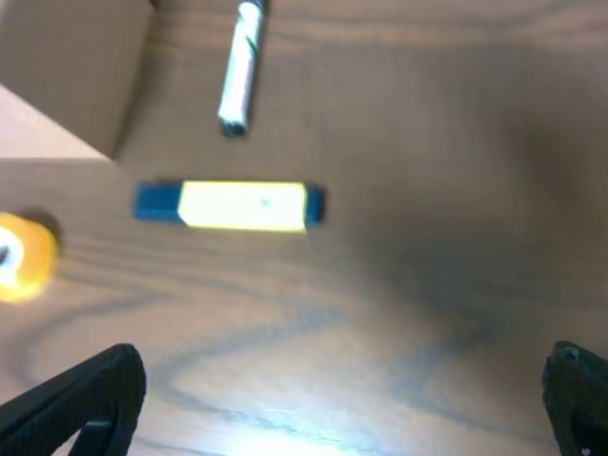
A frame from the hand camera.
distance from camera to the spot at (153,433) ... 23.5 cm
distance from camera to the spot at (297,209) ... 23.8 cm
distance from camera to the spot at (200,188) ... 25.6 cm
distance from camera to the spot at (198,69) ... 30.2 cm
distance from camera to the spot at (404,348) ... 21.6 cm
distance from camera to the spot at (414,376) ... 21.1 cm
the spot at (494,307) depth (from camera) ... 21.1 cm
